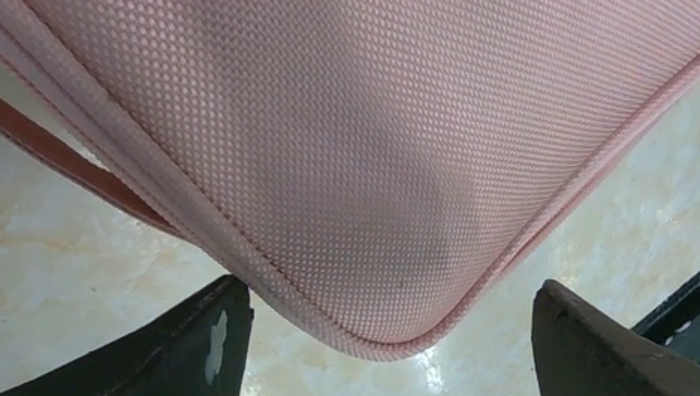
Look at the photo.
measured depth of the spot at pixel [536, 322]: 14.3 centimetres
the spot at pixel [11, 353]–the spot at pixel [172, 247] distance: 6.2 centimetres
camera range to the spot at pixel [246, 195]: 12.8 centimetres
